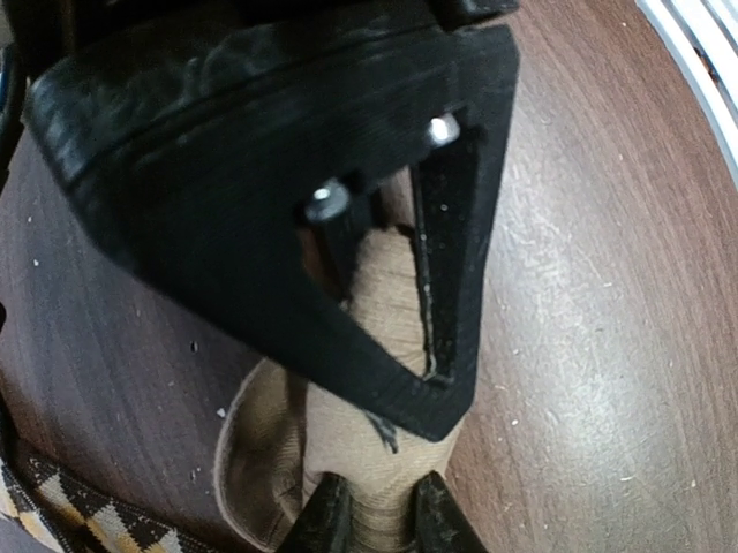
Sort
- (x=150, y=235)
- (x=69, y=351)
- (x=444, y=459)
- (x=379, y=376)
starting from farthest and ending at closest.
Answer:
(x=69, y=351)
(x=444, y=459)
(x=379, y=376)
(x=150, y=235)

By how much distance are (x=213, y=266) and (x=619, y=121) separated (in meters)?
0.131

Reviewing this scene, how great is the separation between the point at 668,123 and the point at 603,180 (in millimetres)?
41

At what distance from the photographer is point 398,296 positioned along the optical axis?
77 mm

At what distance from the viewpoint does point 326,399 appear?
8.5 cm

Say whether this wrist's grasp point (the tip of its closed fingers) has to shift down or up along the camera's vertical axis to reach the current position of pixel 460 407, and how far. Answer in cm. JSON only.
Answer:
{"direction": "up", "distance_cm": 2.5}

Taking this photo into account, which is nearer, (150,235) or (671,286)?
(150,235)

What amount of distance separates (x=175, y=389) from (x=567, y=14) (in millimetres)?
192

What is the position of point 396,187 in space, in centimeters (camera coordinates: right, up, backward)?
(0.5, 2.8, -10.5)

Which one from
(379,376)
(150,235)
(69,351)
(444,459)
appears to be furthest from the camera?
(69,351)

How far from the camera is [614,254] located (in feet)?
0.341

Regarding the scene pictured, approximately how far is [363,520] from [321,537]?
0.021 m

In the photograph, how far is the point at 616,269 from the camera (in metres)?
0.104

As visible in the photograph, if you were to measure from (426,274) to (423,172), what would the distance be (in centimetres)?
1.9

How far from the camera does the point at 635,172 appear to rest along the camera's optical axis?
0.104 m

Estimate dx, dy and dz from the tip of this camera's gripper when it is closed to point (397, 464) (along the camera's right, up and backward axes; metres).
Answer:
(0.003, 0.013, 0.011)

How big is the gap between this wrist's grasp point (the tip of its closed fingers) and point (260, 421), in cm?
4.0

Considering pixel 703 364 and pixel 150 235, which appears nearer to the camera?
pixel 150 235

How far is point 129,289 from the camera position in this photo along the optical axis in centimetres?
11.6

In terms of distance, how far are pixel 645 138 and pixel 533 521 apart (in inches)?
5.17

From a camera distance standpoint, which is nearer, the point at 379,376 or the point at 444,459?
the point at 379,376

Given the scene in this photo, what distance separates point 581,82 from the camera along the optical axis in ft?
0.351

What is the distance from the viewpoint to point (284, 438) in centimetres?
10.6

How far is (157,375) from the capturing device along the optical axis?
0.113 m

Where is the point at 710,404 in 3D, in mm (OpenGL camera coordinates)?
(116, -41, -98)

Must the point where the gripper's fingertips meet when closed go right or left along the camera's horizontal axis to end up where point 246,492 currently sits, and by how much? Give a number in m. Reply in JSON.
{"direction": "left", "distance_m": 0.041}

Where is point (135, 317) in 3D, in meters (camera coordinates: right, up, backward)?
(-0.083, -0.010, -0.115)
